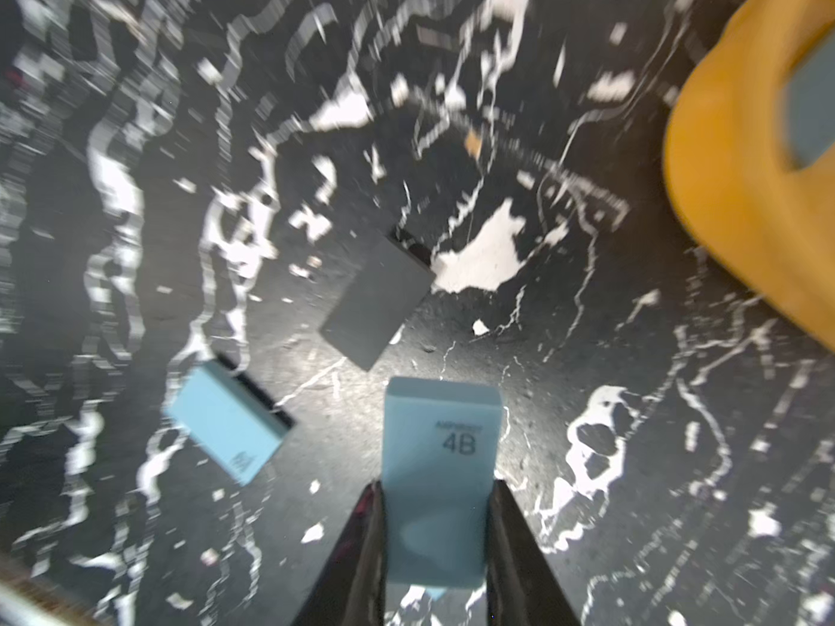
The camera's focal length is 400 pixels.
What's the end-to-end length of the dark grey eraser located at column 381, row 295?
[1] 0.02 metres
[2] 0.04 metres
[3] 0.01 metres
Answer: 2
How long is the blue eraser located at column 441, row 418 at its longest point?
[1] 0.04 metres
[2] 0.06 metres
[3] 0.03 metres
Answer: 1
Estimate the distance between the camera and the dark grey eraser located at column 381, row 295.
[1] 0.22 metres
[2] 0.15 metres
Answer: 2
Can you tell whether the dark grey eraser located at column 381, row 295 is broader than 0.05 metres?
[1] Yes
[2] No
Answer: 2
The blue eraser located at column 441, row 418: how wide?
[1] 0.02 metres
[2] 0.04 metres
[3] 0.01 metres
Answer: 1
